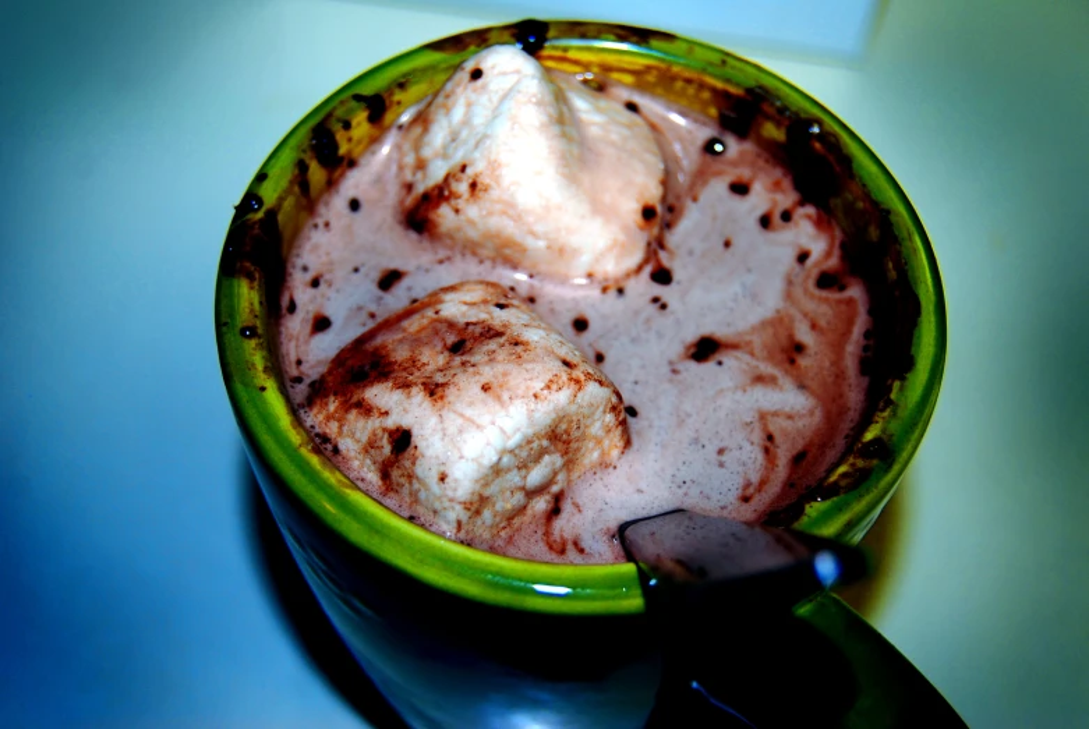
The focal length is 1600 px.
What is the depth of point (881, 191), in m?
0.201
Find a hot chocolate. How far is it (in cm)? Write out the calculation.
Pixel: (639, 325)
Edge pixels: (283, 287), (861, 354)
Apparent size = sqrt((861 - 283)**2 + (354 - 287)**2) = 582 px
Real size ~ 7.4 cm
Depth = focal length * real size / apparent size = 1600 * 7.4 / 582 = 20.3 cm
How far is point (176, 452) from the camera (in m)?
0.239
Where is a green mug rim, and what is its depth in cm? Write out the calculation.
Pixel: (516, 573)
Edge pixels: (237, 417), (940, 283)
Apparent size = sqrt((940 - 237)**2 + (417 - 283)**2) = 716 px
Real size ~ 7.8 cm
Depth = focal length * real size / apparent size = 1600 * 7.8 / 716 = 17.4 cm
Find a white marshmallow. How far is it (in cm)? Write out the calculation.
Pixel: (467, 410)
Edge pixels: (314, 390), (626, 430)
Apparent size = sqrt((626 - 314)**2 + (430 - 390)**2) = 315 px
Real size ~ 3.5 cm
Depth = focal length * real size / apparent size = 1600 * 3.5 / 315 = 17.8 cm
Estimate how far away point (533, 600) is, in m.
0.161
